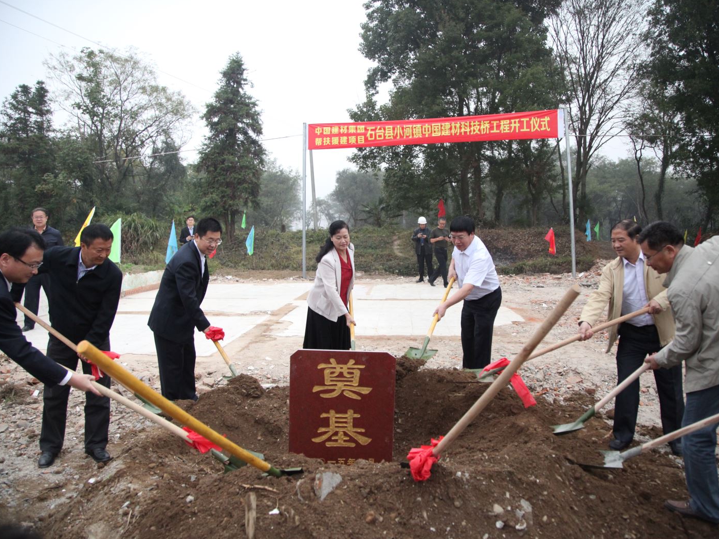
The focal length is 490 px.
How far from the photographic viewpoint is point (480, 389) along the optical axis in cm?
393

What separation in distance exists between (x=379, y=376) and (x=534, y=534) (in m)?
1.18

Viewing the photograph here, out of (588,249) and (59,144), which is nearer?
(588,249)

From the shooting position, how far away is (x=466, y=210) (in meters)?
20.2

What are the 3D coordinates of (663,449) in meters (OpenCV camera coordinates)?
(2.08, 1.23, 3.28)

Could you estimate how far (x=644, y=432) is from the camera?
3557 mm

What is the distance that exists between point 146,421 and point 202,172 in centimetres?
1759

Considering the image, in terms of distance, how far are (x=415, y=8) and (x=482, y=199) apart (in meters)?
8.04

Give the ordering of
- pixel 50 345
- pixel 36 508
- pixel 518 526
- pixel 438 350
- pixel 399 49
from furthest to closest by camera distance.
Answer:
1. pixel 399 49
2. pixel 438 350
3. pixel 50 345
4. pixel 36 508
5. pixel 518 526

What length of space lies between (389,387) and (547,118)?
1086cm

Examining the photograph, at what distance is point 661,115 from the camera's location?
815 inches

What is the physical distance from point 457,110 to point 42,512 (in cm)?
1882

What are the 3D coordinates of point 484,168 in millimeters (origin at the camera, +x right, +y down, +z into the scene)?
(5254, -4249, 20525)

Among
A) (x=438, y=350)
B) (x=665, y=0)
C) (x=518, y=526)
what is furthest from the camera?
(x=665, y=0)

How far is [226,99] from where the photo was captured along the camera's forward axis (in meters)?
19.2

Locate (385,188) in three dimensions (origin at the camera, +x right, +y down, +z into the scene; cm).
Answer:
(108, -327, 1998)

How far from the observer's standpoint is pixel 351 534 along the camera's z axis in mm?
2060

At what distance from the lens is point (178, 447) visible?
11.3 ft

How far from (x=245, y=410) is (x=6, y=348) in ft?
6.16

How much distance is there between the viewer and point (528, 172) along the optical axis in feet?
65.4

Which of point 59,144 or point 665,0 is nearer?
point 665,0

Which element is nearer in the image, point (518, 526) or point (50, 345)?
point (518, 526)

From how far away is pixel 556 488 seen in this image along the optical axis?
2.38 metres
